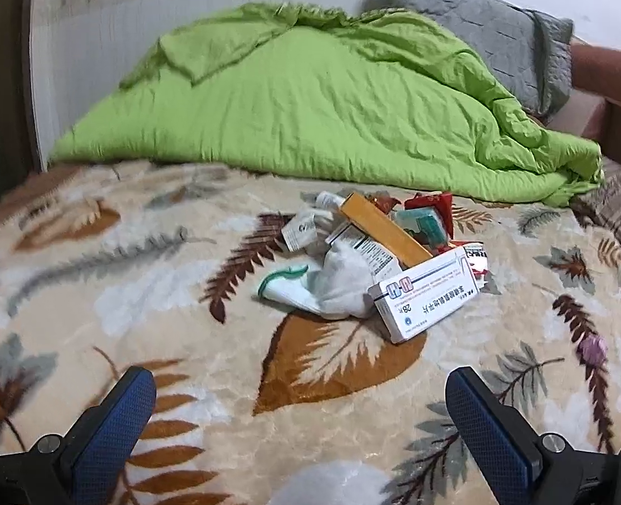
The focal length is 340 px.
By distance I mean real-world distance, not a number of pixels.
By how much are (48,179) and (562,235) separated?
997 millimetres

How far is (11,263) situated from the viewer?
29.7cm

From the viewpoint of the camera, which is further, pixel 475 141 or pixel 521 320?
pixel 475 141

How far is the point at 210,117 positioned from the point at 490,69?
0.803 metres

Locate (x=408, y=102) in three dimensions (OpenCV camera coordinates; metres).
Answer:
(0.222, -0.342, 0.703)

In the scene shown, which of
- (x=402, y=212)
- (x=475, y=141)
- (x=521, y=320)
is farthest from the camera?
(x=475, y=141)

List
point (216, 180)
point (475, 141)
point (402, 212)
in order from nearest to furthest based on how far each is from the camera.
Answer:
point (402, 212), point (216, 180), point (475, 141)

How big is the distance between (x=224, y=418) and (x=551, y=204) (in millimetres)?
823

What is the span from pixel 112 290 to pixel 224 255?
0.405ft

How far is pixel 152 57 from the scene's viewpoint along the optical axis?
68.2 centimetres

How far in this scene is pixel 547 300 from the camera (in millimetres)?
335

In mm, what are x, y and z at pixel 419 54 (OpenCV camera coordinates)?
(281, -510, 742)

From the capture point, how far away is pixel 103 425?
68mm

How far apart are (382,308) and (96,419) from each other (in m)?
0.225

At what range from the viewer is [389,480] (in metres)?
0.164

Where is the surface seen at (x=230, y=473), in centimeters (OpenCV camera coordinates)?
(-4.5, 12.3, 15.9)

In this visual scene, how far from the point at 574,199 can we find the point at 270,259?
2.479 feet

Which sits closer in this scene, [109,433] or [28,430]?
[109,433]

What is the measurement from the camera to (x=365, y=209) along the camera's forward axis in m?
0.329

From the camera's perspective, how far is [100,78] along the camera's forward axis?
86.9cm

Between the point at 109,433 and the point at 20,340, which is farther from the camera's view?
the point at 20,340

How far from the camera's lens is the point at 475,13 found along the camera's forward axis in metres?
0.740

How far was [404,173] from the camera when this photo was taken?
618 mm
